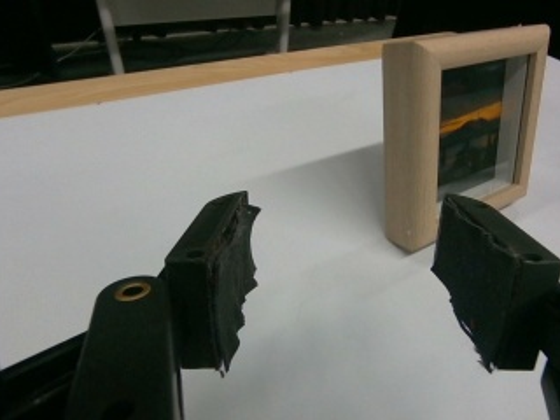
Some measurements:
Input: Tell me: the spot at pixel (x=161, y=385) or the spot at pixel (x=342, y=305), which is nearer the camera?
Output: the spot at pixel (x=161, y=385)
Input: What distance separates the spot at pixel (x=102, y=130) from the camera (metres)? Roughly is fine.
Output: 0.32 m
Input: How much distance separates the camera from the spot at pixel (x=497, y=79) (metres)? Roughly is fine.
Output: 0.23 m
Input: Compute the depth of the spot at pixel (x=553, y=86) in camera coordinates. Use metres. Roughly is fine.
Output: 0.46 m
Input: What is the distance between the camera and the spot at pixel (x=370, y=83) (metres)? Roughly is fine.
Output: 0.42 m
